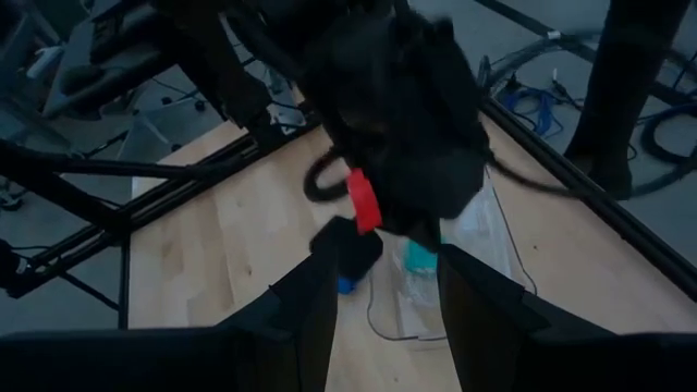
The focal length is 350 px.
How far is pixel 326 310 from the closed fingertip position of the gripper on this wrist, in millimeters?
33

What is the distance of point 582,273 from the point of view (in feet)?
1.386

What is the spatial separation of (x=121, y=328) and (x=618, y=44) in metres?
1.218

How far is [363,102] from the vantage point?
196 millimetres

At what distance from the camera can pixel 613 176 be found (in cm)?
115.3

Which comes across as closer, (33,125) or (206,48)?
(206,48)

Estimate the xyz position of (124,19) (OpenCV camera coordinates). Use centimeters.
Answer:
(-56.8, -44.7, 87.3)

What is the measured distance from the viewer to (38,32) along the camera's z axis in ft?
9.526

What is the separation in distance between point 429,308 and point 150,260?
1.777 feet

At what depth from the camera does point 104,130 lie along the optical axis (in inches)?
105.84

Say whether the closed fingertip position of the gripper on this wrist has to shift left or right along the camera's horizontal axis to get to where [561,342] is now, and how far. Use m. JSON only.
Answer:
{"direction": "right", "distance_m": 0.020}

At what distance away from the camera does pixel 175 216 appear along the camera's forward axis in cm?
72.9

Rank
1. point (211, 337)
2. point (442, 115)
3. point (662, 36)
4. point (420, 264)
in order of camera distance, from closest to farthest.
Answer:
1. point (211, 337)
2. point (442, 115)
3. point (420, 264)
4. point (662, 36)

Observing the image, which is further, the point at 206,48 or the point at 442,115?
the point at 206,48

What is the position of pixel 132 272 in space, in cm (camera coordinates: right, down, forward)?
(-42.6, 14.7, 68.0)

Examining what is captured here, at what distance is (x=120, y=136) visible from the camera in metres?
2.547

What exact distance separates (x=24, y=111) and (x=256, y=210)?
287.3cm

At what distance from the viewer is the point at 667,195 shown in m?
1.152

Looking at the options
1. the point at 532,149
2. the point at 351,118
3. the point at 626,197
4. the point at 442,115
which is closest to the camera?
the point at 442,115

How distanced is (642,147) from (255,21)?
1.538 metres

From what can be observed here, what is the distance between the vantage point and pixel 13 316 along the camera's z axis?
1.894m

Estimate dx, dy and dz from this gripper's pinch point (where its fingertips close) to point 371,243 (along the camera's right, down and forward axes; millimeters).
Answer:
(6, 17, 167)

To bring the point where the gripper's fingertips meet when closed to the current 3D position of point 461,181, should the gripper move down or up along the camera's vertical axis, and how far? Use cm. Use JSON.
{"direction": "up", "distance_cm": 3.0}

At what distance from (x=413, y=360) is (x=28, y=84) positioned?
3525 millimetres

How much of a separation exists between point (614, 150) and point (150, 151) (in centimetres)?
244.7

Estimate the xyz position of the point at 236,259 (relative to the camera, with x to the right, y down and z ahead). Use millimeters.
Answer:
(-199, 108, 612)

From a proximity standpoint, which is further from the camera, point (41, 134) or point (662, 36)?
point (41, 134)
